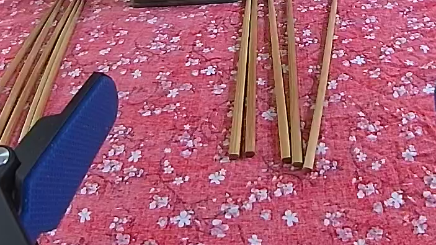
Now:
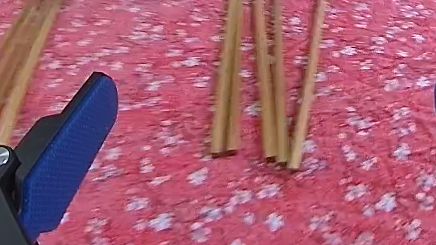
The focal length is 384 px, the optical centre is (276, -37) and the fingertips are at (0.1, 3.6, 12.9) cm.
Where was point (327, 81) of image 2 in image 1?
[338, 88]
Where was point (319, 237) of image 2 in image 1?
[332, 232]
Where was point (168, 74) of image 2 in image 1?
[186, 81]
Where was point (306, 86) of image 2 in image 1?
[319, 93]
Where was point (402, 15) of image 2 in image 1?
[409, 26]
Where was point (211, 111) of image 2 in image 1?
[228, 117]
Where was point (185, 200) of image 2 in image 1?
[204, 198]
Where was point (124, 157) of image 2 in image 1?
[145, 159]
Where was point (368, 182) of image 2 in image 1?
[378, 181]
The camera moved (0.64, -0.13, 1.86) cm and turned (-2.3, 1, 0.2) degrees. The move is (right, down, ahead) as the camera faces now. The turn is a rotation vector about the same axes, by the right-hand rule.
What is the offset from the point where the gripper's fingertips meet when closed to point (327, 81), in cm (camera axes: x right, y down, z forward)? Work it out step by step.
Same point in image 1: (338, 88)
Lens distortion: too large to triangulate
Depth by eye ≈ 28.8 cm
Right of the camera ≈ 3.9 cm
Down from the camera ≈ 9.2 cm
Offset = (right, down, depth) - fingertips = (3.9, 9.2, 28.8) - (0.1, 3.6, 12.9) = (3.8, 5.6, 15.9) cm
Is that point where the fingertips would close? no
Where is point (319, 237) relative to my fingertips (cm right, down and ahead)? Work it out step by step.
Same point in image 1: (332, 232)
Lens distortion: large, but it mostly cancels out here
With the camera's turn undone = (332, 232) rotated by (2.3, -1, -0.2) degrees = (325, 209)
Shift in y = 209 - 237 = -28 px
Pixels from centre = 209 - (-37) = 246 px
Depth = (focal length * move down - pixels from centre * move ahead) / shift = (384 * (-0.13) - 246 * 1.86) / (-28) = (-49.92 - 457.56) / (-28) = -507.48 / (-28) = 18.1 cm
Right of the camera ≈ 2.5 cm
Down from the camera ≈ 16.0 cm
Offset = (right, down, depth) - fingertips = (2.5, 16.0, 18.1) - (0.1, 3.6, 12.9) = (2.4, 12.4, 5.2) cm
Is that point where the fingertips would close? no
